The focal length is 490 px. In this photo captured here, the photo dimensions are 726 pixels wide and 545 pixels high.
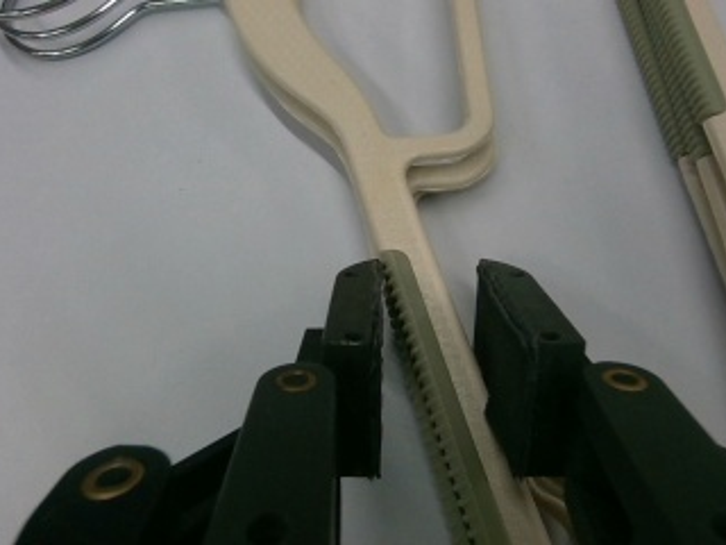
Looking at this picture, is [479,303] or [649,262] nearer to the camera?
[479,303]

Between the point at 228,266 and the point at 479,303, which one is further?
the point at 228,266

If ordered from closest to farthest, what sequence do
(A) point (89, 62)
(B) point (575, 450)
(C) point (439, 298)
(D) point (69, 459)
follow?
(B) point (575, 450)
(C) point (439, 298)
(D) point (69, 459)
(A) point (89, 62)

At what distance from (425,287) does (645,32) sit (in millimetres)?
102

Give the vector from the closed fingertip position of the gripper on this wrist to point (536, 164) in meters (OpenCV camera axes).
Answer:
(0.029, -0.034, 0.010)

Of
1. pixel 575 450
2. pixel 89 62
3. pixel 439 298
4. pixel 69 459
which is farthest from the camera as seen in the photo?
pixel 89 62

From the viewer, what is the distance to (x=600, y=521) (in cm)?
6.3

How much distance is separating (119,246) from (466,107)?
9.7 cm

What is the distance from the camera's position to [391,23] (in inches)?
5.74

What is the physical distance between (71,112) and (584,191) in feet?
0.481

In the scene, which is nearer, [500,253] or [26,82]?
[500,253]

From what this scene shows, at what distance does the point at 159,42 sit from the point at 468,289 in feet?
0.416

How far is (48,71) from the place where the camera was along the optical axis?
0.157 meters

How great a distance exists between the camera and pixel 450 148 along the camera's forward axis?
110 millimetres

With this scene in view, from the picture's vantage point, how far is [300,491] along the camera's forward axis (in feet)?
0.165

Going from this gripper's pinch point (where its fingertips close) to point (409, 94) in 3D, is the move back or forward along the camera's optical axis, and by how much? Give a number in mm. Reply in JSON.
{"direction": "forward", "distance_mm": 24}

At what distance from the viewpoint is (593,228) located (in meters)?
0.114

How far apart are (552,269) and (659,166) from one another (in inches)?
1.53

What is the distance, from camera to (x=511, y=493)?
2.97 inches

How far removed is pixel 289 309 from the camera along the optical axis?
117 millimetres

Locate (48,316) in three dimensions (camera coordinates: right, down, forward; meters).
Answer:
(-0.078, 0.011, 0.125)

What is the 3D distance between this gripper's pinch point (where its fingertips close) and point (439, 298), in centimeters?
2.3

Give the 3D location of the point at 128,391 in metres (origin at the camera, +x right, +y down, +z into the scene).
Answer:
(-0.054, 0.027, 0.115)

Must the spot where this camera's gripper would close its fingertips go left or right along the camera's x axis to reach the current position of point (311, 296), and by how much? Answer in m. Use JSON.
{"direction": "left", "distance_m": 0.026}

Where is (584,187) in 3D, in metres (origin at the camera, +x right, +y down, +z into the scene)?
(0.054, -0.021, 0.118)

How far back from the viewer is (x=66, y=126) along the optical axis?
0.148 metres
